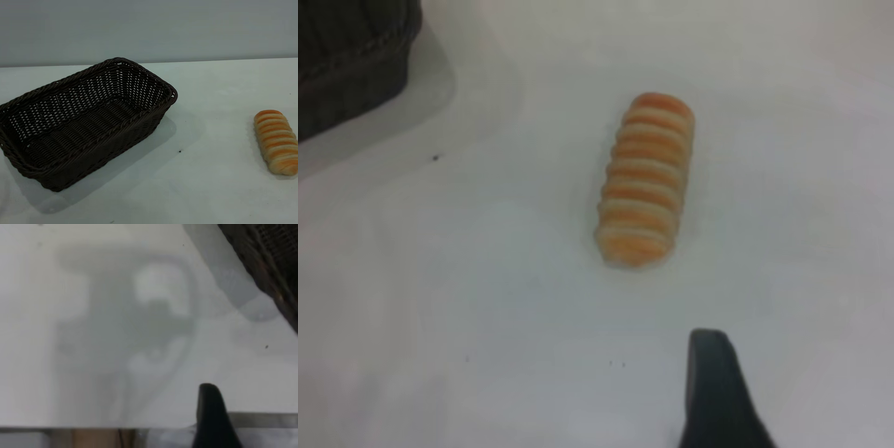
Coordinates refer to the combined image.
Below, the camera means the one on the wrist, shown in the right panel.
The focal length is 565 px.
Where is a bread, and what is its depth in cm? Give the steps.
Position in the image: (645, 182)
Edges: (628, 267), (664, 94)
Size in pixels = √((664 - 628)² + (267 - 94)²) = 177 px
True size ≈ 14.2 cm
Distance = focal length · true size / size in pixels = 565 · 14.2 / 177 = 45.3 cm
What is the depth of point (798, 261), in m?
0.443
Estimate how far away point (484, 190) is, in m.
0.476
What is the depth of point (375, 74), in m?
0.454
